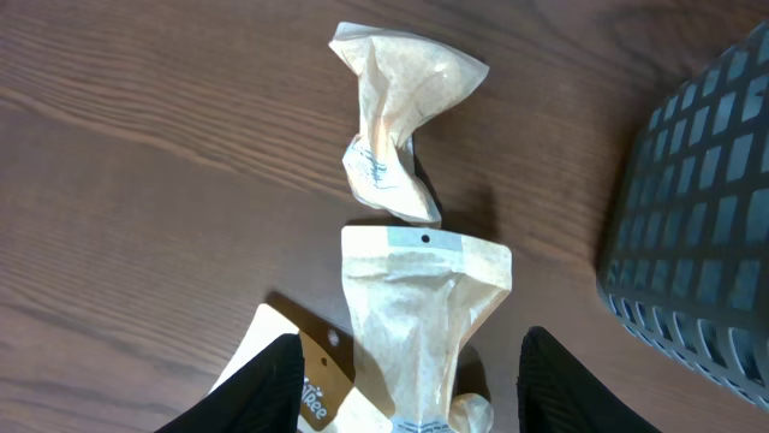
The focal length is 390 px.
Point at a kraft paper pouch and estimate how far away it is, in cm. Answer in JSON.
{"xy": [417, 76], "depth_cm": 34.5}
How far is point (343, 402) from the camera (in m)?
0.332
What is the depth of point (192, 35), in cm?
39.8
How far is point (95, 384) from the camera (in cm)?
37.0
